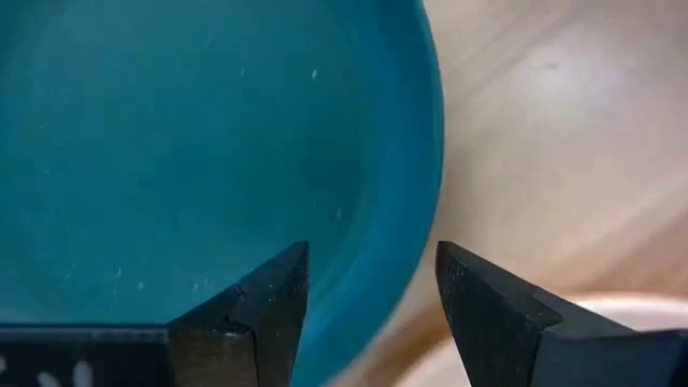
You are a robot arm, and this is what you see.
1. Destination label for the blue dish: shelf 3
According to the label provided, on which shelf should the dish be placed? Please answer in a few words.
Shelf 3
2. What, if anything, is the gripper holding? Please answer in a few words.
Nothing
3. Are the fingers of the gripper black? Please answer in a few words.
Yes, they are black
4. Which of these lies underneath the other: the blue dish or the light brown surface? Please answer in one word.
Surface
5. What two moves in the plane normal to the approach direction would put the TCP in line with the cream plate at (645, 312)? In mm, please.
right by 87 millimetres, down by 18 millimetres
